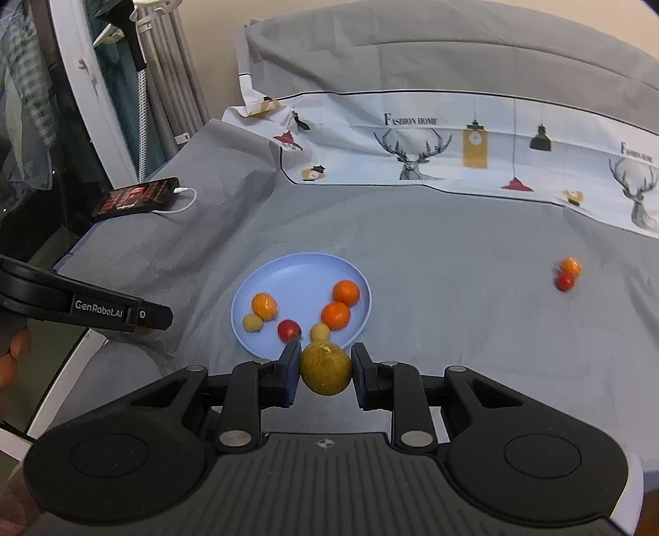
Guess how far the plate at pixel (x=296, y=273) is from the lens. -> 0.475m
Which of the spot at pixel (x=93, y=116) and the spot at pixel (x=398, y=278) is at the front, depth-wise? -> The spot at pixel (x=398, y=278)
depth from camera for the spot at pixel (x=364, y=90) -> 0.614m
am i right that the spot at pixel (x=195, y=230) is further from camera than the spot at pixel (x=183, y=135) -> No
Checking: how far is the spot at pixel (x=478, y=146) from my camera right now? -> 0.602m
